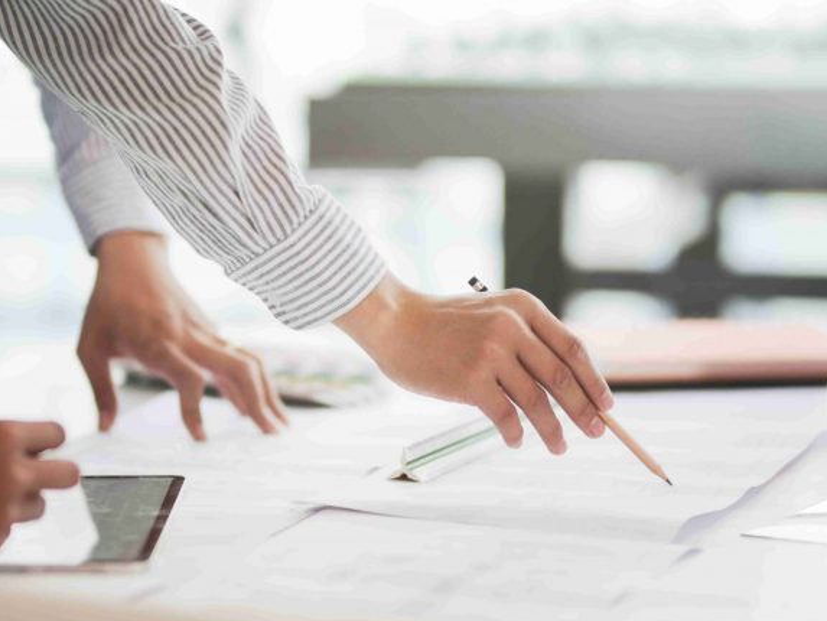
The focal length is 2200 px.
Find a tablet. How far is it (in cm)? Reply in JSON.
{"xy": [116, 524], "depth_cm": 126.8}
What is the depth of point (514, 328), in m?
1.401
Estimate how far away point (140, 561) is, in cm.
121.0
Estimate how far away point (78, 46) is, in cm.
144.0
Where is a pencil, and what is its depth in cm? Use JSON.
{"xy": [608, 419], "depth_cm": 140.0}
